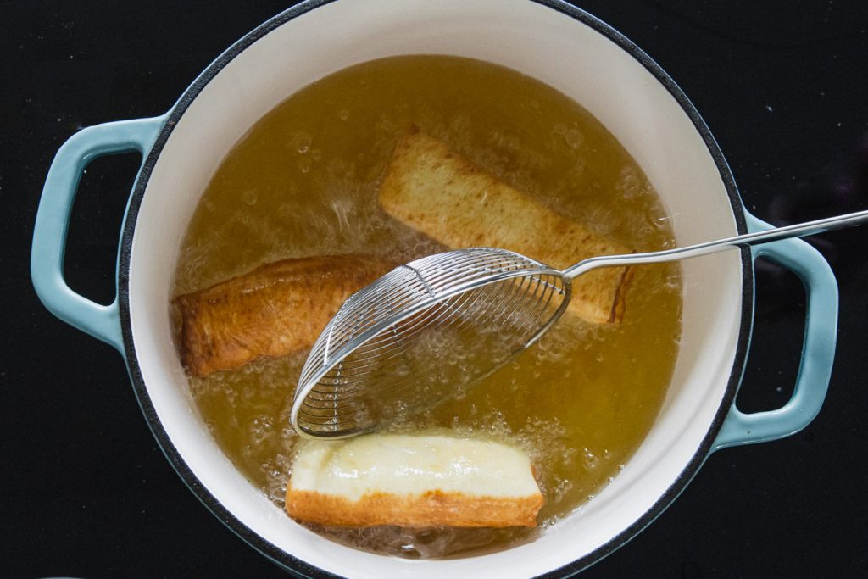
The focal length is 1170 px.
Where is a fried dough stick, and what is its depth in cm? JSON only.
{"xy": [412, 481], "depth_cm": 49.1}
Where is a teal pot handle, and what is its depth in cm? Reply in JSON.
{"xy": [60, 222], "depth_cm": 44.2}
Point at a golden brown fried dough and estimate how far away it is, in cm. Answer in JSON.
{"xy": [497, 220], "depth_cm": 51.6}
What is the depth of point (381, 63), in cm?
52.5
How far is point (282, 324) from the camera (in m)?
0.506
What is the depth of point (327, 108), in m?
0.526
